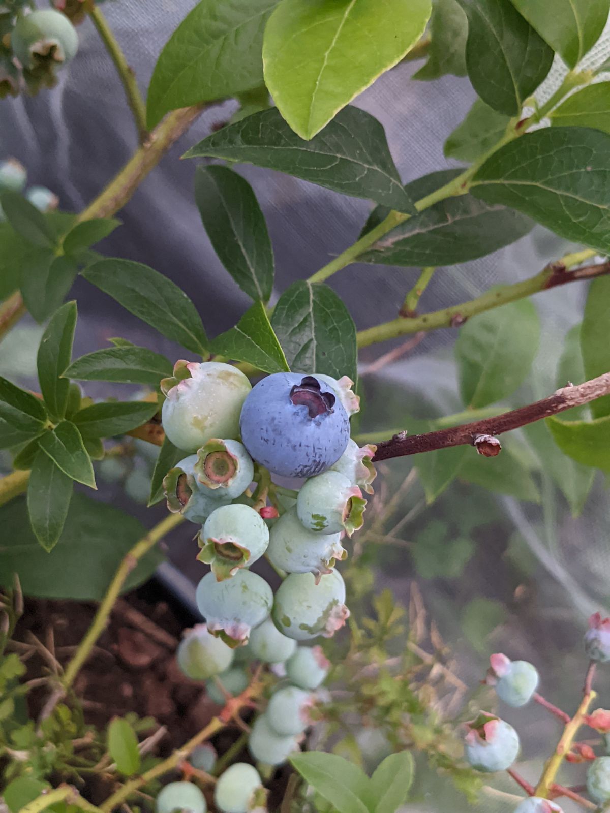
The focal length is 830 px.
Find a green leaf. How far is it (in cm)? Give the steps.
Location: (317, 157)
Edge pixels: (203, 139), (397, 170)
Size in pixels = √((397 - 203)² + (170 - 139)²) = 196 px
True size ≈ 3.4 cm
Depth = focal length · true size / size in pixels = 830 · 3.4 / 196 = 14.4 cm
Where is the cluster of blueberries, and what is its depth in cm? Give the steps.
Location: (272, 530)
Edge pixels: (255, 807), (268, 377)
Size in pixels = √((268 - 255)² + (807 - 377)²) = 430 px
True size ≈ 6.0 cm
Depth = focal length · true size / size in pixels = 830 · 6.0 / 430 = 11.6 cm
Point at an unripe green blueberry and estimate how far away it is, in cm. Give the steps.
Location: (203, 403)
Edge pixels: (171, 441), (234, 367)
Size in pixels = √((234 - 171)² + (441 - 367)²) = 97 px
True size ≈ 1.3 cm
Depth = focal length · true size / size in pixels = 830 · 1.3 / 97 = 11.1 cm
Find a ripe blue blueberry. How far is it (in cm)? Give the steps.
Location: (295, 425)
Edge pixels: (248, 396), (341, 454)
Size in pixels = √((341 - 248)² + (454 - 396)²) = 110 px
True size ≈ 1.4 cm
Depth = focal length · true size / size in pixels = 830 · 1.4 / 110 = 10.6 cm
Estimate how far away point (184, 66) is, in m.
0.140
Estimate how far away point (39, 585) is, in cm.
21.4
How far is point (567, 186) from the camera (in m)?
0.138
